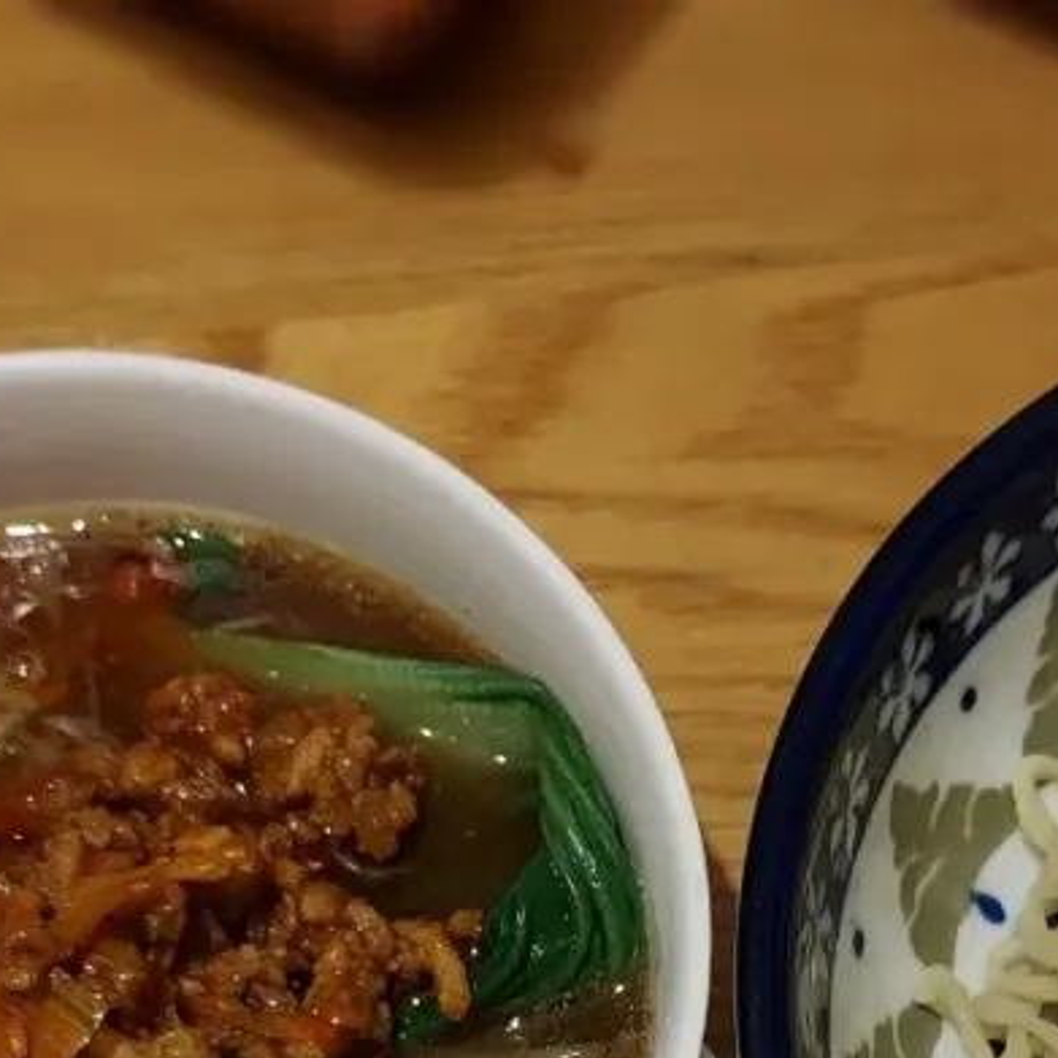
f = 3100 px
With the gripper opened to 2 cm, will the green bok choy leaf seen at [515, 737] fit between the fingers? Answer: no
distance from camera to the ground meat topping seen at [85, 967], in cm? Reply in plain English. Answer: About 39.3 cm from the camera.
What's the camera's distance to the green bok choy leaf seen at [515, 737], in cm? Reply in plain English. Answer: I'd estimate 41.0 cm.
